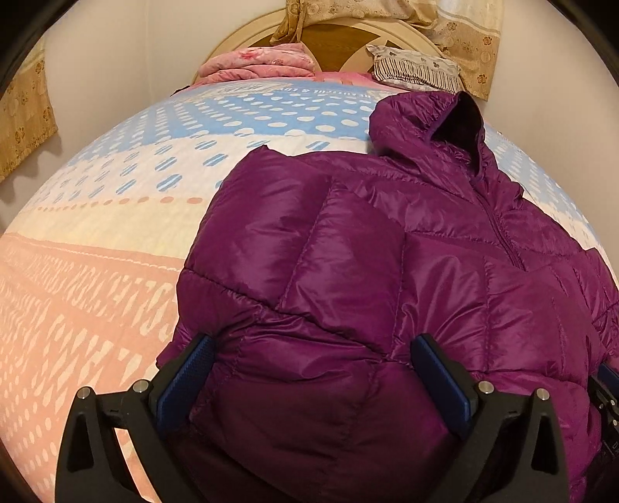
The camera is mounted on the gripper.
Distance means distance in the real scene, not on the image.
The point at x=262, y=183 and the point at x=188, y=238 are 0.082 m apart.
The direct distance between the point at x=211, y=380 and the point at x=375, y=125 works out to 0.286 m.
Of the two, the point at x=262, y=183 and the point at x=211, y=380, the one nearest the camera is the point at x=211, y=380.
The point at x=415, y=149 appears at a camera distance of 0.210 m.
